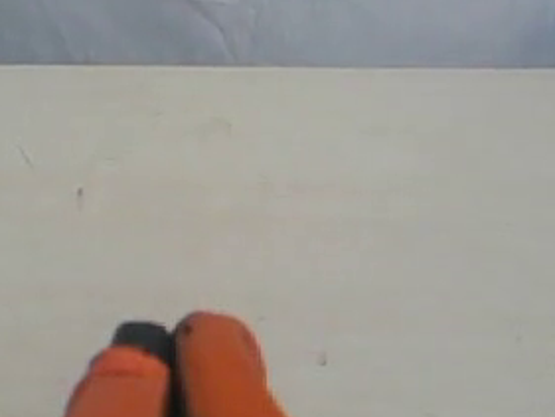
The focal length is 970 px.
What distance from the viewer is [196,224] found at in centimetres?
50.7

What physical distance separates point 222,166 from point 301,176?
1.80 inches

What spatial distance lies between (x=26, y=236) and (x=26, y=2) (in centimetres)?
30.1

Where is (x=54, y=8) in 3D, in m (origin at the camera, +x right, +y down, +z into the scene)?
(-0.172, -0.151, 0.727)

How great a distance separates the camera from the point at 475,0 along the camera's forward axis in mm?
740

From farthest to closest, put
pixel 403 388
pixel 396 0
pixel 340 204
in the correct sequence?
pixel 396 0, pixel 340 204, pixel 403 388

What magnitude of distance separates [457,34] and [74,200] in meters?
0.37

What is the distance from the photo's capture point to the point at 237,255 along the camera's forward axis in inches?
19.15

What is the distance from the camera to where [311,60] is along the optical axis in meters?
0.76

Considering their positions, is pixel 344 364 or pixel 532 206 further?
pixel 532 206

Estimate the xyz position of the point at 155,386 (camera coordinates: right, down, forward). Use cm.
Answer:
(-1.2, 1.8, 9.6)

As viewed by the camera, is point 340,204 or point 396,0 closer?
point 340,204

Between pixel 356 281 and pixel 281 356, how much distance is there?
67 mm

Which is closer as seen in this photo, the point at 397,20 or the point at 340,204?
the point at 340,204

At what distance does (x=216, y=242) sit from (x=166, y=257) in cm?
2.9

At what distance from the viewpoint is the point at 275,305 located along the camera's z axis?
1.499 ft

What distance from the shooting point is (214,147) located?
574 mm

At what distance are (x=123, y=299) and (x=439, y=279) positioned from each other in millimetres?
153

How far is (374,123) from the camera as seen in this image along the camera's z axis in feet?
2.00

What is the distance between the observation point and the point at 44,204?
0.51 meters

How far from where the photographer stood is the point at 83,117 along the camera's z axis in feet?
1.96

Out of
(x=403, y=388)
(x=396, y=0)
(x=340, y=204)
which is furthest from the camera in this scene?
(x=396, y=0)

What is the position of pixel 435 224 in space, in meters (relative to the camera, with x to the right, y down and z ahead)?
(0.082, 0.010, 0.522)
